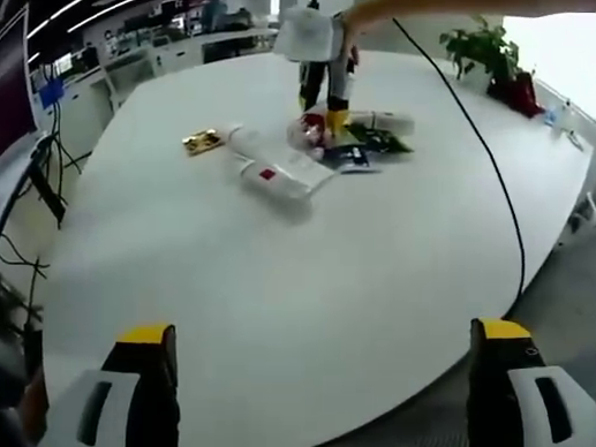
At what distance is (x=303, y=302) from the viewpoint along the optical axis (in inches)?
7.90

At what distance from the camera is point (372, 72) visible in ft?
2.207

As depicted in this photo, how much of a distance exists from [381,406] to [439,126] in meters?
0.502

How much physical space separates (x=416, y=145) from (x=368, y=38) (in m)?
3.396

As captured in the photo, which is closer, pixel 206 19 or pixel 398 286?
pixel 398 286

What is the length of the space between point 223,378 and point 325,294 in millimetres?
114

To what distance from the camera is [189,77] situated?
2.290 ft

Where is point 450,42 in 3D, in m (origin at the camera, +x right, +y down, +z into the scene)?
(0.620, -0.766, 0.661)

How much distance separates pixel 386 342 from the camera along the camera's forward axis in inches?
6.77

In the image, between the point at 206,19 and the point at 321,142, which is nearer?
the point at 321,142

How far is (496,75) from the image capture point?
0.593 meters

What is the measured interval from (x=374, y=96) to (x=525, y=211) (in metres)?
0.422

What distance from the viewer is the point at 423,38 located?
1.916m

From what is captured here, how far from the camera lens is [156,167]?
336mm

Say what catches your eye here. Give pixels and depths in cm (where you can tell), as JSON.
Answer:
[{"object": "white table", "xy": [295, 281], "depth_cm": 21.4}, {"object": "black cable", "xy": [496, 166]}, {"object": "potted plant", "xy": [480, 51], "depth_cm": 55.0}]

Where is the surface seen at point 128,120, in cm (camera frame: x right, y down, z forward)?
(-46.0, -26.2, 49.1)

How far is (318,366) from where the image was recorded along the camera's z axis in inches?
6.45

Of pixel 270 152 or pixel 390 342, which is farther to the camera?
pixel 270 152
